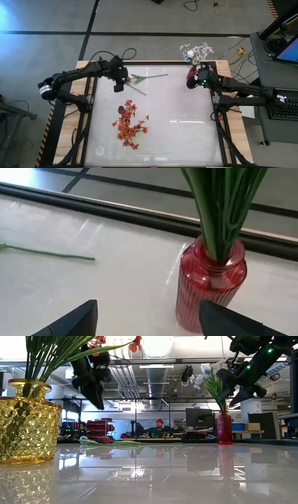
Prompt: how far ahead of the gripper tips is the red vase at 210,284 along its axis
Response: Roughly 4.1 cm

Prompt: To get my fingers lined up with the red vase at 210,284, which way and how far do I move sideways?
Response: Right 4.5 cm

